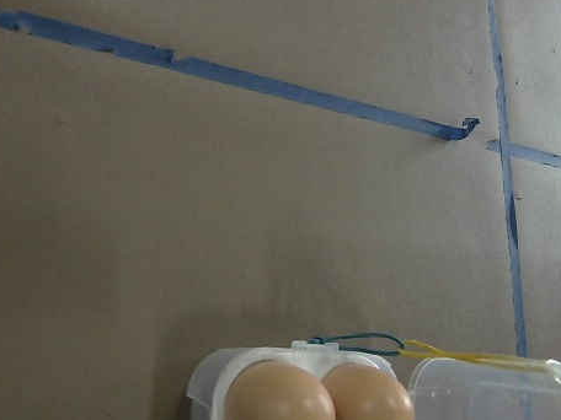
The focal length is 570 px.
Out of point [115, 412] and point [258, 237], the one further from the camera is point [258, 237].
Measured from the camera, point [273, 124] sits behind point [105, 380] by 6.9 centimetres.
Point [459, 77] appears at a camera distance of 41.7 centimetres.
Relative to the camera, point [337, 65] sits at a depth of 35.1 centimetres.
The vector from point [258, 237] to point [459, 77] has a length of 21.5 centimetres.
